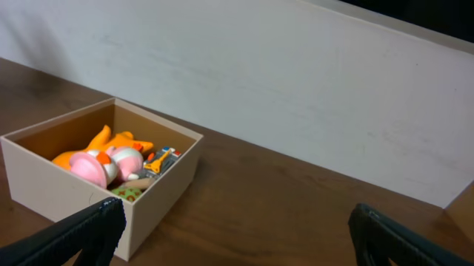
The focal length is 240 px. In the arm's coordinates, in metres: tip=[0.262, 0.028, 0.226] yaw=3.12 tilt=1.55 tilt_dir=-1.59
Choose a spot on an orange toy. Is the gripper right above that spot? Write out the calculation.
Orange toy: pixel (122, 140)
Going straight down, the gripper lands: below the image
Error right in the image ≈ -0.158 m
Error up in the image ≈ 0.276 m
Image right, in the arm's axes = (cos(yaw), sin(yaw)) = (cos(3.12), sin(3.12)) = (-1.000, 0.022)
Image up, in the arm's axes = (-sin(yaw), cos(yaw)) = (-0.022, -1.000)
Move = error right * image right + error up * image up = -0.158 * (-1.000, 0.022) + 0.276 * (-0.022, -1.000) = (0.152, -0.279) m
Target = tip + move = (0.262, 0.028) + (0.152, -0.279) = (0.414, -0.251) m
Distance to move = sqrt(0.152^2 + (-0.279)^2) = 0.318 m
Lined up (within 0.02 m)? 0.318 >= 0.02, so no
